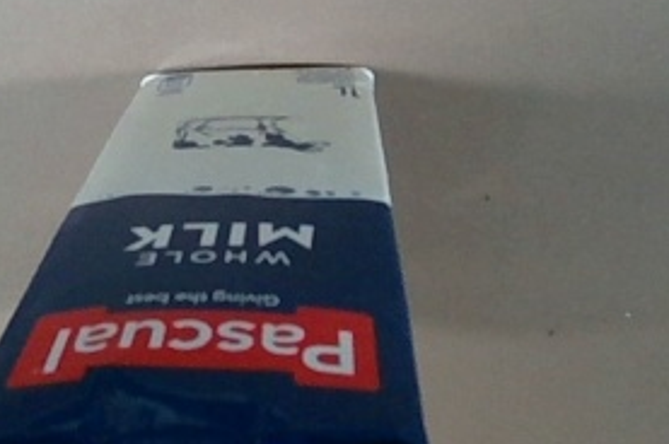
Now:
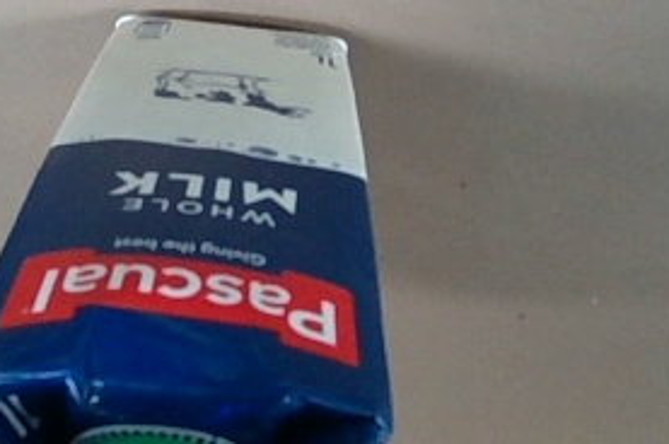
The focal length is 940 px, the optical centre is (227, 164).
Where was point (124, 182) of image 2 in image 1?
[139, 237]
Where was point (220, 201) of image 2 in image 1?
[235, 246]
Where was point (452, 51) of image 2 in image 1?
[474, 58]
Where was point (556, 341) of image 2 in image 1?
[587, 357]
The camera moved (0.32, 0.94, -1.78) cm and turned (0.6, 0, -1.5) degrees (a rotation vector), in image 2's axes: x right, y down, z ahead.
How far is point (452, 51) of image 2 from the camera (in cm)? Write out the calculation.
In image 1: (474, 58)
Lens distortion: small
Corrected for the turn = (474, 58) rotated by (-0.6, 0, 1.5) degrees = (476, 74)
Shift in x = 476 - 452 = 24 px
Pixels from centre = 476 - 227 = 249 px
Depth = (focal length * move right - pixels from centre * move ahead) / shift = (940 * 0.32 - 249 * (-1.78)) / 24 = (300.8 - (-443.22)) / 24 = 744.02 / 24 = 31.0 cm
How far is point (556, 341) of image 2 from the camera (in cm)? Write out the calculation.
In image 1: (587, 357)
Lens distortion: small
Corrected for the turn = (587, 357) rotated by (-0.6, 0, 1.5) degrees = (582, 377)
Shift in y = 377 - 341 = 36 px
Pixels from centre = 377 - 164 = 213 px
Depth = (focal length * move down - pixels from centre * move ahead) / shift = (940 * 0.94 - 213 * (-1.78)) / 36 = (883.6 - (-379.14)) / 36 = 1262.74 / 36 = 35.1 cm
